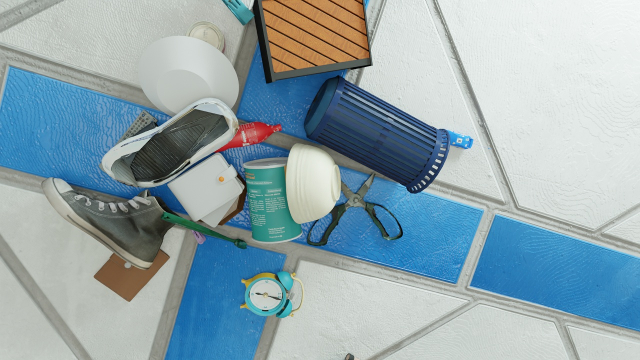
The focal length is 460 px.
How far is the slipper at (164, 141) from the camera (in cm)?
82.4
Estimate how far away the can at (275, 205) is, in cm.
87.5
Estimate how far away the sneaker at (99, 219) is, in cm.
83.0
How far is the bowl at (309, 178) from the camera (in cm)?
85.0
